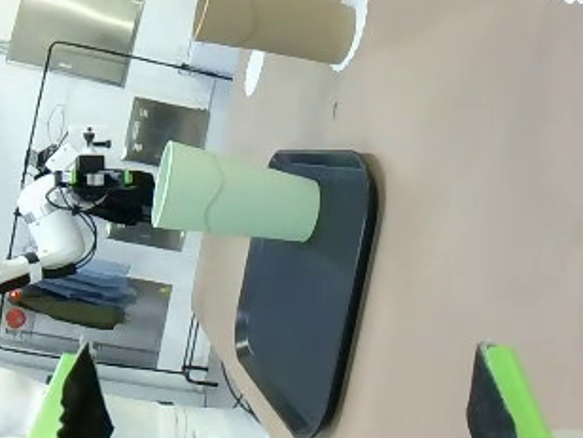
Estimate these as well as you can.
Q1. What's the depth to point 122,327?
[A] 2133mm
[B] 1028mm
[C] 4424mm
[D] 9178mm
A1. C

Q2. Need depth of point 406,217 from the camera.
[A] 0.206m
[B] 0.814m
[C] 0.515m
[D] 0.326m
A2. C

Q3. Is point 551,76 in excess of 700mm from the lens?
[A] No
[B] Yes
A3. A

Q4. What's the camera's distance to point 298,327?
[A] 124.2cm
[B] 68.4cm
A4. B

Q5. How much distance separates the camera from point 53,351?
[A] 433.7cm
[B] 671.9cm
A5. A

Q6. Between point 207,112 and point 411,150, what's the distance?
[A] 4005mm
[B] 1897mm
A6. A

